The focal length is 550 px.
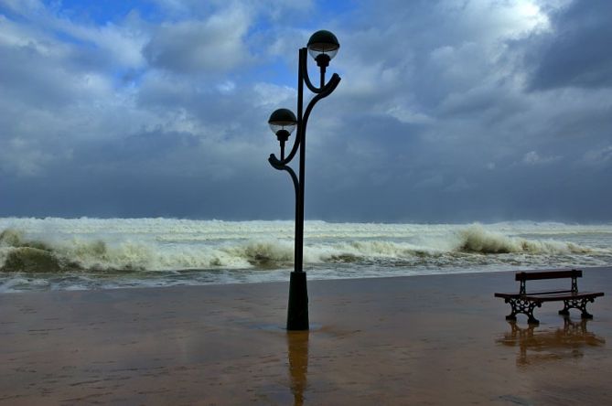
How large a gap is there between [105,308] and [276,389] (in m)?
6.13

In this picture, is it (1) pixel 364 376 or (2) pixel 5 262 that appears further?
(2) pixel 5 262

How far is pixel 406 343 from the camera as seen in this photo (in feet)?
23.1

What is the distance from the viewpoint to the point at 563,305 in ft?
34.3

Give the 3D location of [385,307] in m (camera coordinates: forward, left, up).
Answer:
(10.25, -1.48, -1.94)

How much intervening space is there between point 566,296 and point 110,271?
14.8 m

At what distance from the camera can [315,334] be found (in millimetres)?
7684

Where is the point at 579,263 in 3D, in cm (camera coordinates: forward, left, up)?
(2278, -1127, -251)

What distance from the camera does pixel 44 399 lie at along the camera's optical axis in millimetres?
4707

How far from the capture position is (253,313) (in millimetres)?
9617

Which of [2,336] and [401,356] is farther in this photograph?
[2,336]

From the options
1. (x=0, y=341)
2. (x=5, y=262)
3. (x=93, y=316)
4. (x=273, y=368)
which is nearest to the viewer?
(x=273, y=368)

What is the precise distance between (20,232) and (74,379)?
68.0 feet

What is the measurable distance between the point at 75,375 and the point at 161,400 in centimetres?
136

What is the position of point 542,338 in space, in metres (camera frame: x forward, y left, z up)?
(7.34, -3.14, -1.80)

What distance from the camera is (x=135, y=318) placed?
903 cm

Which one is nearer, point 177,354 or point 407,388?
point 407,388

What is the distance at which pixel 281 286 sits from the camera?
13625 millimetres

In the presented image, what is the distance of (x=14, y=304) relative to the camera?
34.7 ft

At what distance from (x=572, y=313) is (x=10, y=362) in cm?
863

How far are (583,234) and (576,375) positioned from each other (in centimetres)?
6050

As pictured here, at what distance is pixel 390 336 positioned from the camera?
24.5ft

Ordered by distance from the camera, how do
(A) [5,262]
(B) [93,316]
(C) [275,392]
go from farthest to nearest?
(A) [5,262], (B) [93,316], (C) [275,392]
